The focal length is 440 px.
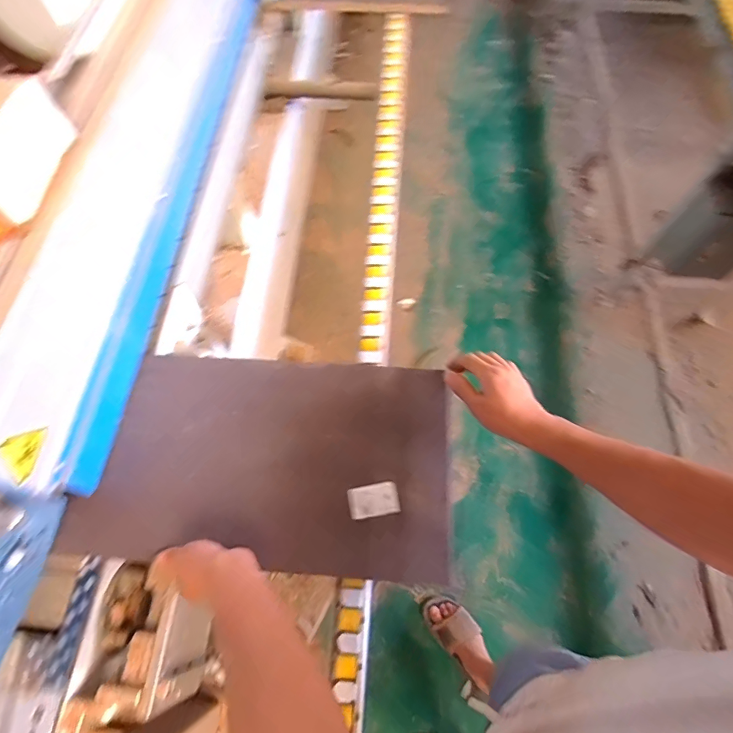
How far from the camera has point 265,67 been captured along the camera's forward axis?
125.4cm

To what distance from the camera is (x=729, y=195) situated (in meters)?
1.235

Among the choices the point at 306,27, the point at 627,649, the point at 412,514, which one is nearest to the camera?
the point at 412,514

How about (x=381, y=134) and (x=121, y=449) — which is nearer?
(x=121, y=449)

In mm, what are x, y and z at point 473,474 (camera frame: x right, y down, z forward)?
(364, 367, 1479)

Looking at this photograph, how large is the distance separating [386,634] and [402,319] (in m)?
1.054

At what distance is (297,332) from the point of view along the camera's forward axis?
5.312ft

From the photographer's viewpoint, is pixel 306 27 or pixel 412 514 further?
pixel 306 27

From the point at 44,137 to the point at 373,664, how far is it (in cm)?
139.8

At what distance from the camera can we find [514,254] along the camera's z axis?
182.0 centimetres

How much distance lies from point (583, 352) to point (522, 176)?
3.034 ft

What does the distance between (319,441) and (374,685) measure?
97.8 centimetres

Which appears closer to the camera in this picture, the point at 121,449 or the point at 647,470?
the point at 647,470

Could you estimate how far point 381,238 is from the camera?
2.635 feet

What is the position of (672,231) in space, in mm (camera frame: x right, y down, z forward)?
(897, -396, 1281)

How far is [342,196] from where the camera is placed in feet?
6.865

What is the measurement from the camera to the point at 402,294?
1.816m

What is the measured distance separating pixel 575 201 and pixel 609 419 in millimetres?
1003

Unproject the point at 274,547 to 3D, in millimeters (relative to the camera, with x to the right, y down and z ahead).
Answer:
(-121, 238, 574)

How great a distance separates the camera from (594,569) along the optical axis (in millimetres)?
1386

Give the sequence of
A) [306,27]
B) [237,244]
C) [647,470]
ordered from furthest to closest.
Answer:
[306,27] → [237,244] → [647,470]

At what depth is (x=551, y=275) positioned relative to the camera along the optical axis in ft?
5.903

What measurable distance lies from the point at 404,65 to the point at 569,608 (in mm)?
1581
